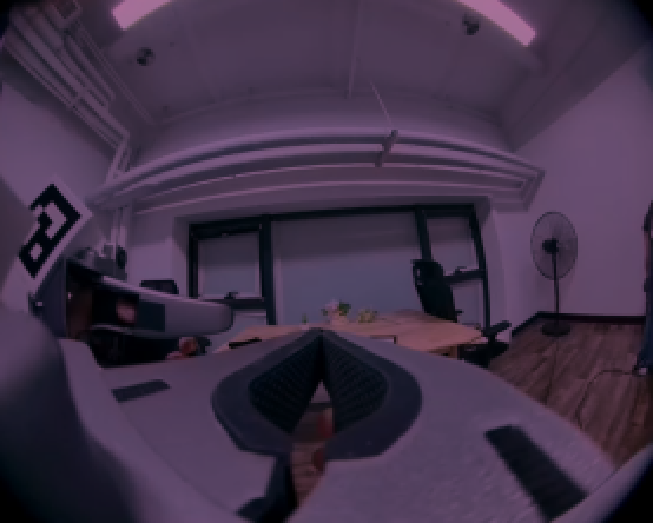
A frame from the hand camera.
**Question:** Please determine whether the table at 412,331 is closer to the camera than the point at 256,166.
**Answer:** yes

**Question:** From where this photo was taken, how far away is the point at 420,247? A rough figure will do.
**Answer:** 1.8 metres

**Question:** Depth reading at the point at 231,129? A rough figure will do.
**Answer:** 1.4 metres

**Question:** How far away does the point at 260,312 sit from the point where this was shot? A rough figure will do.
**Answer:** 1.7 metres

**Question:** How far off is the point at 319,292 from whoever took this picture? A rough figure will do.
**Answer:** 1.7 metres

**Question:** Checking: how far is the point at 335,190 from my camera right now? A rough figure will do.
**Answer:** 1.5 metres

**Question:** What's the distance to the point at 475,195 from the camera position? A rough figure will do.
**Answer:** 1.6 metres

